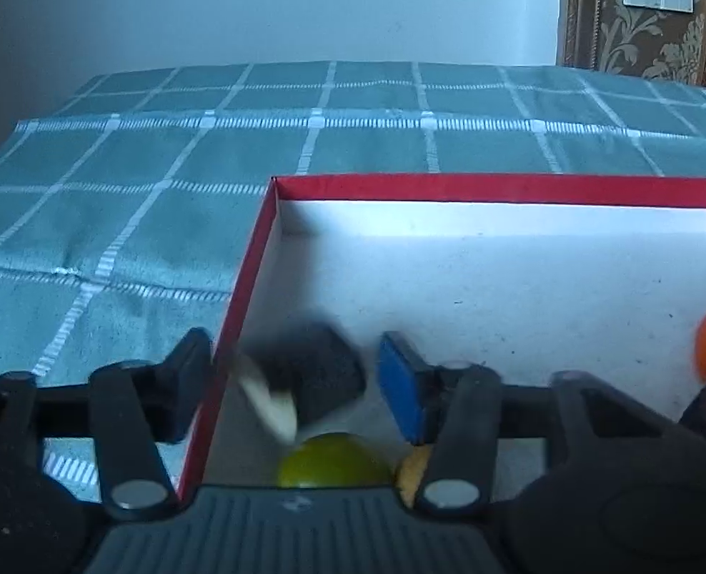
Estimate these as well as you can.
[request] How far is point 621,10 from where the picture was taken, in cm? Tell me briefly.
[reply] The camera is 69.3 centimeters from point 621,10.
[request] I'd like the distance from the camera to point 416,142. Answer in cm. Tell me briefly.
[reply] It's about 38.6 centimeters away.
[request] how far is point 131,377 from point 679,338 in real life
Answer in cm. Tell me briefly.
[reply] Somewhere around 23.5 centimeters.
[request] how far between point 113,480 and point 416,142
Answer in cm. Tell me briefly.
[reply] ~35.8 centimeters
[request] In this picture, how far from the camera is point 622,367, in cm? Tell me briefly.
[reply] Roughly 21.0 centimeters.
[request] how far away is point 622,367 from point 579,190
Answer in cm. Tell me briefly.
[reply] About 10.8 centimeters apart.
[request] Which is further off, point 579,190 or point 131,377? Tell me briefly.
[reply] Probably point 579,190.
